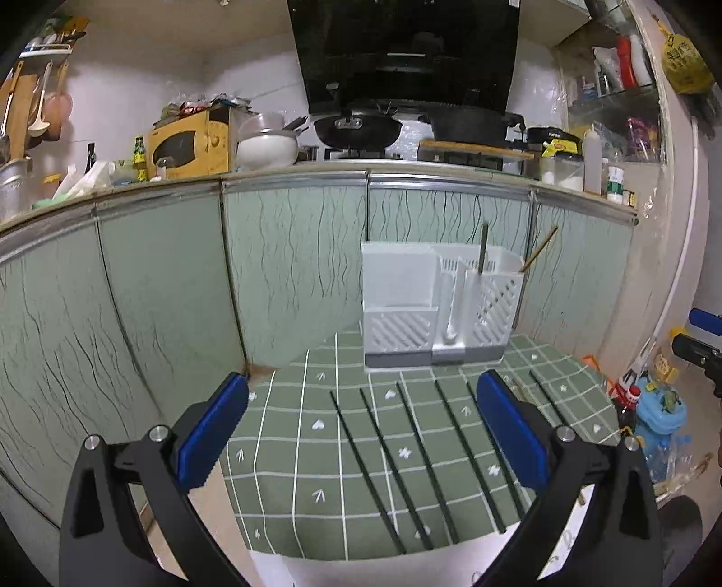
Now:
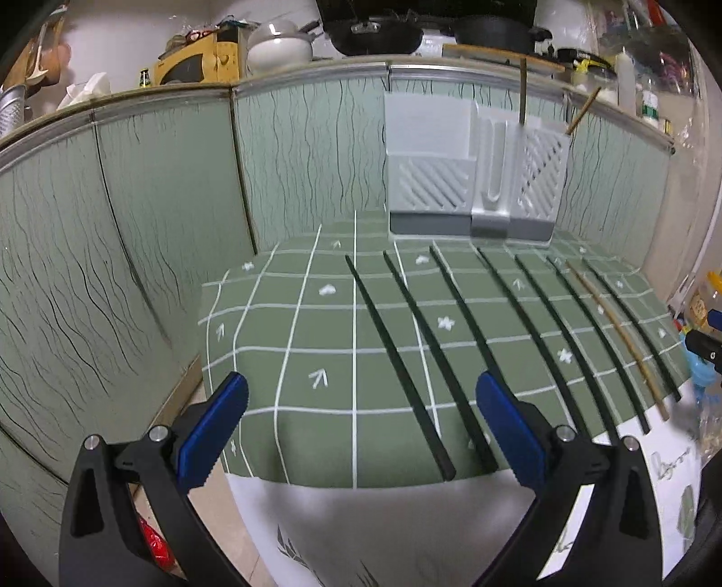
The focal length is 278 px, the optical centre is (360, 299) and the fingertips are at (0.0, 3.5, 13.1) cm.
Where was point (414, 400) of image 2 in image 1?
[381, 508]
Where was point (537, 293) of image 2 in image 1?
[481, 418]
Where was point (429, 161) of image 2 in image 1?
[398, 314]
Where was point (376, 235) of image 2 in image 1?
[354, 366]
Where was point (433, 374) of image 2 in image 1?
[394, 491]
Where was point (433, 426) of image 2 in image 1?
[393, 525]
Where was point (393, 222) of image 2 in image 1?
[367, 359]
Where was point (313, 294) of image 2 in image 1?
[308, 429]
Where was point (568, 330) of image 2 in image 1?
[499, 449]
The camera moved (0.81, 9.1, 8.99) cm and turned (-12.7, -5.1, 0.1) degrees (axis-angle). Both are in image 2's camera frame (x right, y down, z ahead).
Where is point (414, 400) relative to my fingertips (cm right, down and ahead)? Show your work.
Match in image 1: (381, 508)
Lens distortion: too large to triangulate
Depth ≈ 16.3 cm
Right of the camera ≈ 3.4 cm
Down from the camera ≈ 6.3 cm
From the fingertips = (right, down, depth) − fingertips = (3.4, 6.3, 16.3) − (0.0, 3.5, 13.1) = (3.4, 2.8, 3.2) cm
Would the fingertips close on that exact spot? no
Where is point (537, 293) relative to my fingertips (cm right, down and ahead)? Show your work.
Match in image 1: (481, 418)
Lens distortion: too large to triangulate
Depth ≈ 24.3 cm
Right of the camera ≈ 18.1 cm
Down from the camera ≈ -0.6 cm
From the fingertips = (right, down, depth) − fingertips = (18.1, -0.6, 24.3) − (0.0, 3.5, 13.1) = (18.1, -4.1, 11.2) cm
Would the fingertips close on that exact spot? no
